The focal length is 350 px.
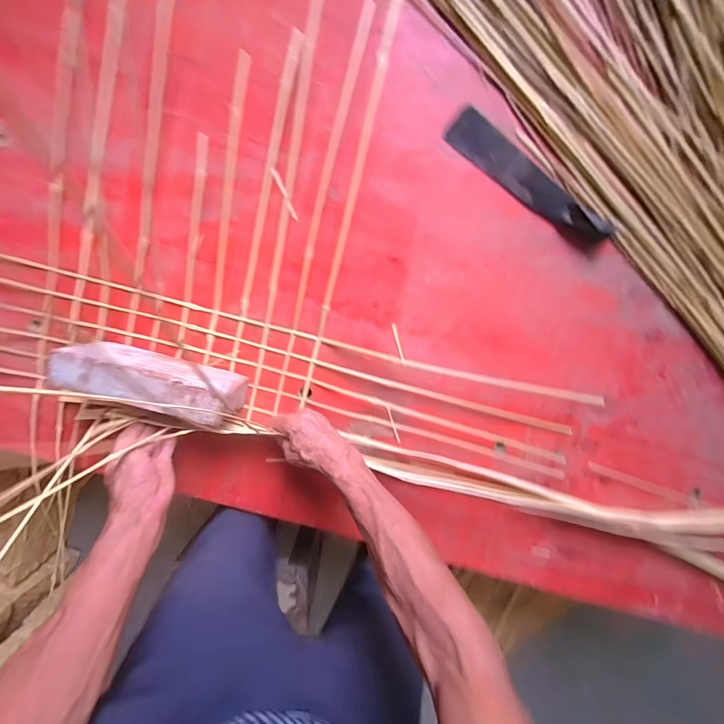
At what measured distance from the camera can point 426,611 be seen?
32.3 cm

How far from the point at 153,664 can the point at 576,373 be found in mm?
670

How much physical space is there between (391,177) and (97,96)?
42.9 cm

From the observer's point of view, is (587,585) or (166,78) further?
(587,585)

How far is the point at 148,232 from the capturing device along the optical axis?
0.518 meters

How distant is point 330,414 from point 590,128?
566 mm

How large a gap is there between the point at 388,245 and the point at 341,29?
0.293 meters

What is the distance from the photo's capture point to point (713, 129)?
0.486m

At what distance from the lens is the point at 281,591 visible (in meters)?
0.785

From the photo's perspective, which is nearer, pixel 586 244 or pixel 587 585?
pixel 586 244

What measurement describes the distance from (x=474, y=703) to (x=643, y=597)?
0.537m

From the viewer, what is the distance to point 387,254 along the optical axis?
0.533 metres

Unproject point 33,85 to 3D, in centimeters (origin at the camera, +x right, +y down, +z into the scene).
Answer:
(-53.7, -45.2, 57.0)

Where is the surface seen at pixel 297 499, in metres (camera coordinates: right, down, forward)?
(-0.108, 0.232, 0.588)

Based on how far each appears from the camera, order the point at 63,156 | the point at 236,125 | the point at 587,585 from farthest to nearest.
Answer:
the point at 587,585 → the point at 63,156 → the point at 236,125

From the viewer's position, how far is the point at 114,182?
0.506 meters

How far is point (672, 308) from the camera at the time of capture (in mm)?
537

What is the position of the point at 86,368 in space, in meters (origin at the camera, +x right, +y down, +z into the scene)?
(-0.355, 0.008, 0.449)

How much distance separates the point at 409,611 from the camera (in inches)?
13.13

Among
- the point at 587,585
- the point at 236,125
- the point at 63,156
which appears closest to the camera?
the point at 236,125

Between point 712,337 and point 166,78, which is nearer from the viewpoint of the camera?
point 166,78

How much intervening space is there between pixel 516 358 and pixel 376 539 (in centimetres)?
34.8

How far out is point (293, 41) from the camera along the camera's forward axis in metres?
0.456
